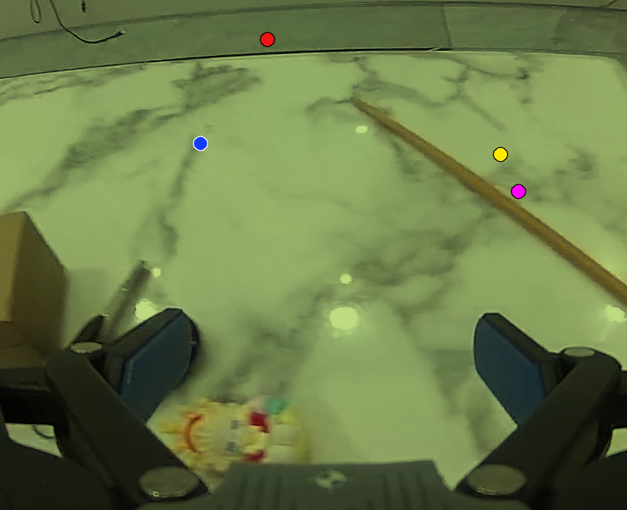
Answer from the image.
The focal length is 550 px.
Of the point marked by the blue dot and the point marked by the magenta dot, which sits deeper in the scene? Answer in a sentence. The point marked by the blue dot is more distant.
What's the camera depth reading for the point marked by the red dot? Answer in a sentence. The camera is 111.5 cm from the point marked by the red dot.
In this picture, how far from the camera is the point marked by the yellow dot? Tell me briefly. Somewhere near 27.5 cm.
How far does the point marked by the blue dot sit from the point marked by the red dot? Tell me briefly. roughly 90.0 cm
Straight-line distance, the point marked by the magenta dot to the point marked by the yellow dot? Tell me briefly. 2.7 cm or so.
